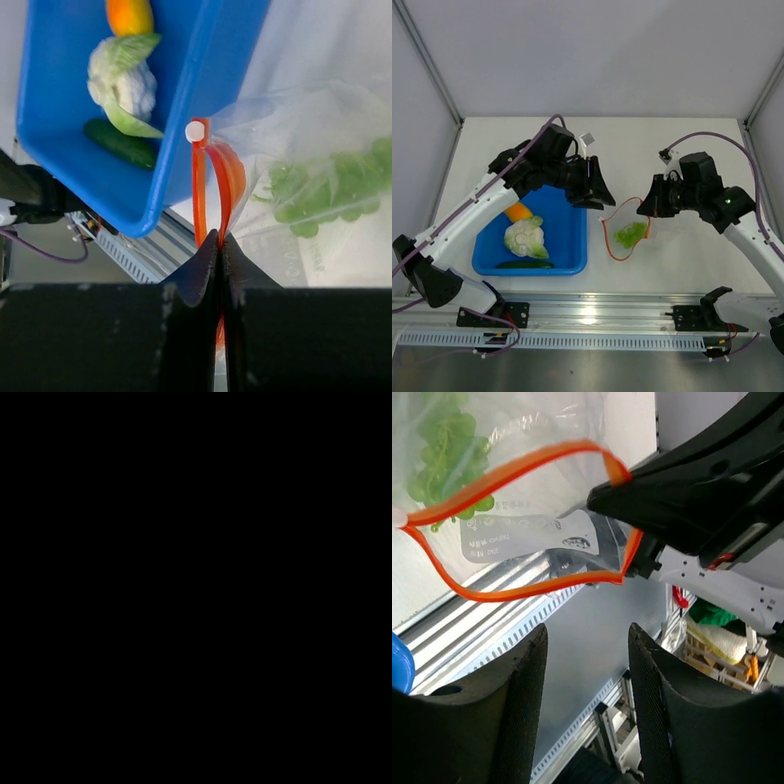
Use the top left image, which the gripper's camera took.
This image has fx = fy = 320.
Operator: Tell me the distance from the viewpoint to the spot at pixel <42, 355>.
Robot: ~3.2 cm
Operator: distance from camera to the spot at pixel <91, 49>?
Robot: ~50.3 cm
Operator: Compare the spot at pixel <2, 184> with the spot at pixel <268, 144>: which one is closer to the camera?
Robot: The spot at pixel <2, 184>
